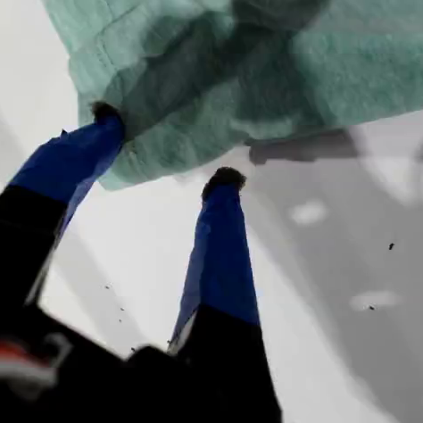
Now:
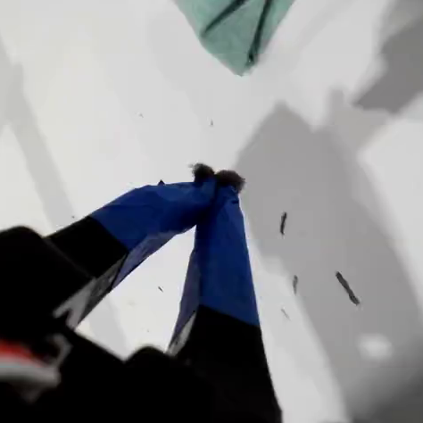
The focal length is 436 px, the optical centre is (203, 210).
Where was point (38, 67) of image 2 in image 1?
out of view
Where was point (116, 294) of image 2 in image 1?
hidden
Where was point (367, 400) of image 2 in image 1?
out of view
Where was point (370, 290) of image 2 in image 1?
out of view
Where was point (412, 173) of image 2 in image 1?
out of view
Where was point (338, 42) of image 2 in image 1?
out of view
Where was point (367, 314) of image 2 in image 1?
out of view
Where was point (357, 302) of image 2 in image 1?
out of view
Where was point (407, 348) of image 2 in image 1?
out of view
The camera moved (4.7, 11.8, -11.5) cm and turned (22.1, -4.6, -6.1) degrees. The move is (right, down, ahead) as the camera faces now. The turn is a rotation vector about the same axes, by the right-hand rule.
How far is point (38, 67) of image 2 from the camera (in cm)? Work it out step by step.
In image 1: out of view, so can't triangulate
Depth ≈ 32.7 cm
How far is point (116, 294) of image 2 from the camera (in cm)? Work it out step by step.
In image 1: hidden, so can't triangulate
Depth ≈ 32.4 cm
